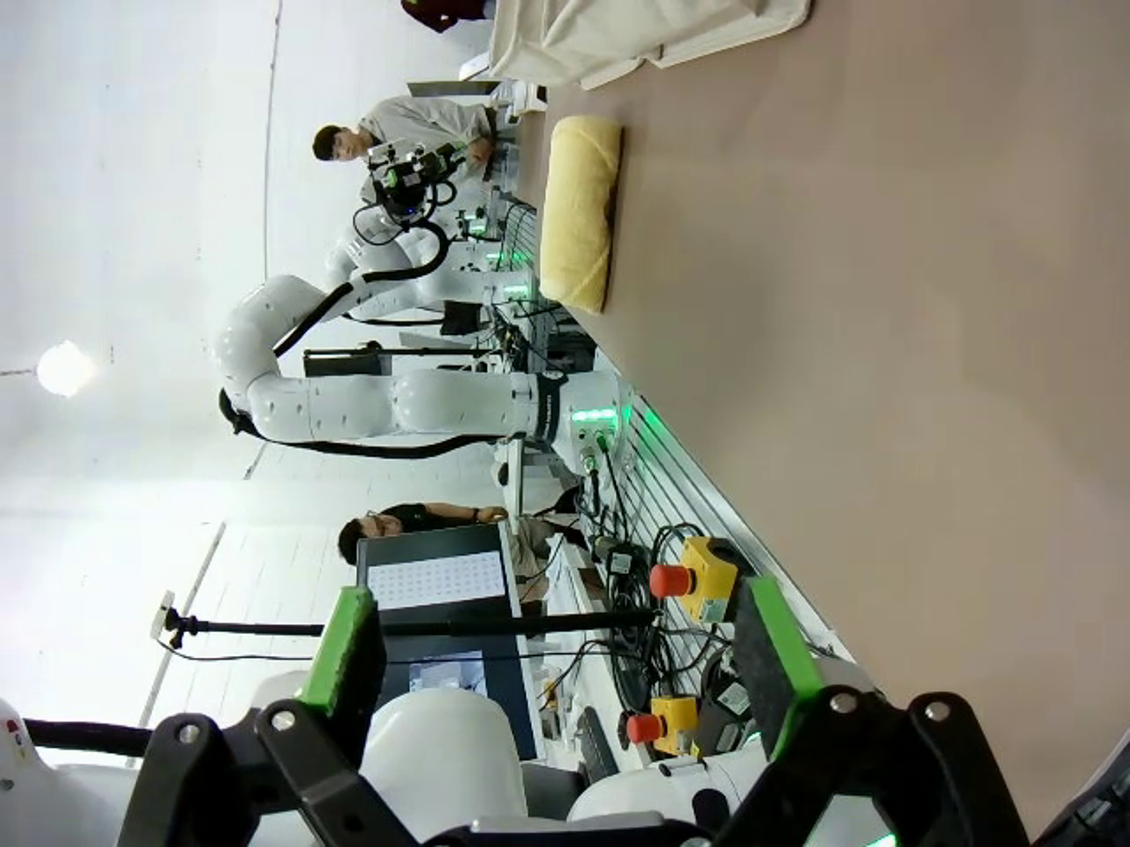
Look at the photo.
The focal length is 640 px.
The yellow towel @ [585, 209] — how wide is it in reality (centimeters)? 8.2
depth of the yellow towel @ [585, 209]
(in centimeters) 67.4
